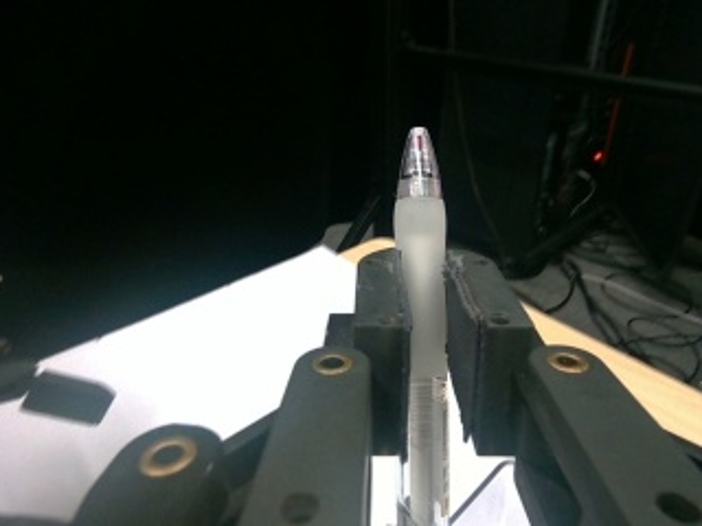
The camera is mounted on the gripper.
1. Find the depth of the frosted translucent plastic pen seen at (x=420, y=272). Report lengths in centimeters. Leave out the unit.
9.8
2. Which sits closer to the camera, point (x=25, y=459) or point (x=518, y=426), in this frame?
point (x=518, y=426)
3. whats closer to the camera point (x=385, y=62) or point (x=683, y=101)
point (x=683, y=101)
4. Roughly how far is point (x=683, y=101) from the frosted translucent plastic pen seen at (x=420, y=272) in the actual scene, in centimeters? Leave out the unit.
91.3
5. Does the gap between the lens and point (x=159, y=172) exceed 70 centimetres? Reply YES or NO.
YES
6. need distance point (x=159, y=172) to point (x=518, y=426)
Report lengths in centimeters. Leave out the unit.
106.1
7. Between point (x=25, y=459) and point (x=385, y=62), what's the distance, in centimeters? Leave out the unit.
111.0
